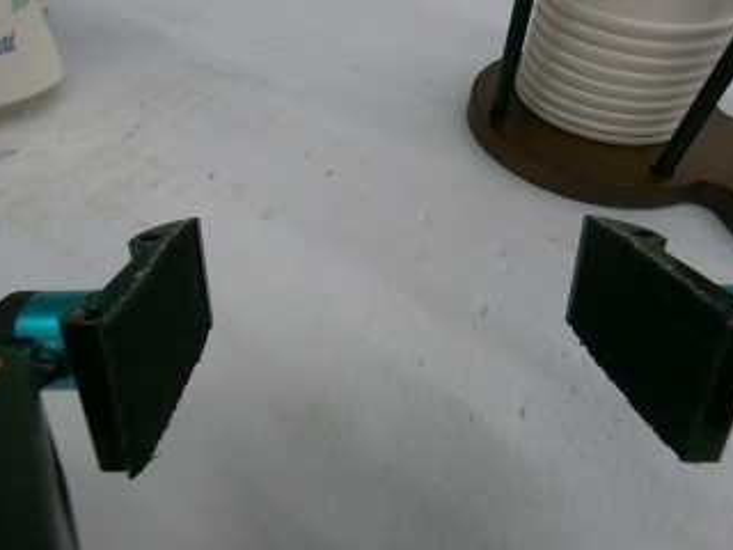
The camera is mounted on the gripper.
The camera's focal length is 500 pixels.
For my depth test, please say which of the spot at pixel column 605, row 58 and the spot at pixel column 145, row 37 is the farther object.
The spot at pixel column 145, row 37.

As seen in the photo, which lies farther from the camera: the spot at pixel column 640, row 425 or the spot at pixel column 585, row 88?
The spot at pixel column 585, row 88.

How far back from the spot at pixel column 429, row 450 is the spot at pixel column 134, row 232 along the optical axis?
Approx. 1.6 in.

